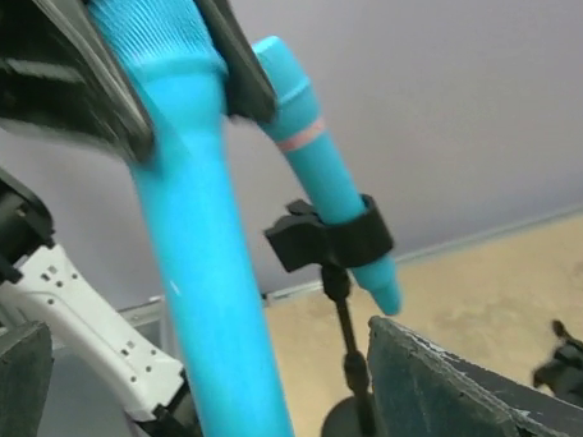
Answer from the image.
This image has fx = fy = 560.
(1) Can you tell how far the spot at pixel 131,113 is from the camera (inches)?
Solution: 6.5 inches
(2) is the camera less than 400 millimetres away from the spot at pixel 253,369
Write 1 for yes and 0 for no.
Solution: 1
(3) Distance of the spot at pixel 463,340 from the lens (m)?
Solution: 0.713 metres
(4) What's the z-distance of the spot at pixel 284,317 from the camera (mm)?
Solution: 797 millimetres
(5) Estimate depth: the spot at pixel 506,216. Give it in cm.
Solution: 90.9 centimetres
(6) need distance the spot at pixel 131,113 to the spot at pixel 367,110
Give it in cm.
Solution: 61.6 centimetres
